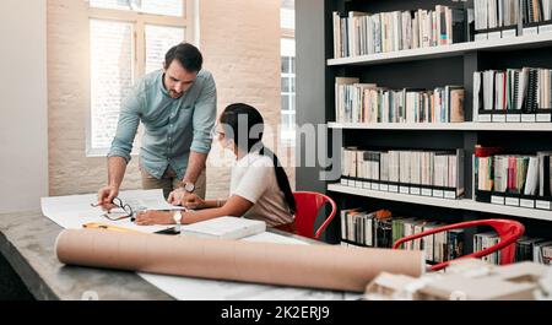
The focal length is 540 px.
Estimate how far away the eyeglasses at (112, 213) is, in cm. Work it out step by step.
Edges: (91, 206), (130, 205)
Actual size ≈ 15.5 cm
Size in pixels = √((130 - 91)² + (206 - 205)²) = 39 px
Distance from the camera = focal length · actual size / size in pixels = 540 · 15.5 / 39 = 214.6 cm
